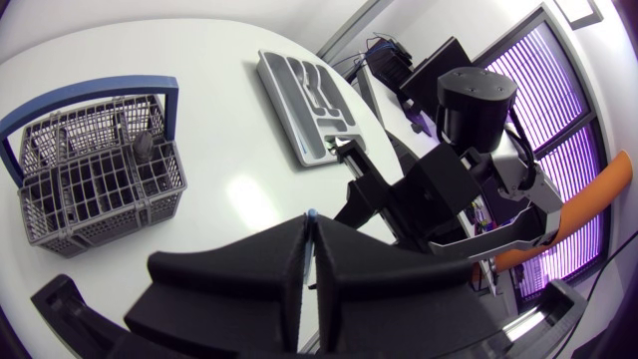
What's the depth of the surface at 330,97 in this frame, in inches? Answer in JSON. Answer: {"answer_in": 29.6}
So how far away from us is the surface at 295,101 in this picture, in inches? Answer in JSON. Answer: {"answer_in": 23.6}
Not the pixel distance, the real one: how far is the surface at 185,19 from the surface at 360,118, in inches? Answer in JSON. Answer: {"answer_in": 28.5}
So how far away from us is the surface at 360,118 in this picture, in inches? Answer in JSON. Answer: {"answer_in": 33.4}
Estimate depth: the surface at 230,197. Answer in inches. Answer in JSON. Answer: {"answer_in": 14.9}
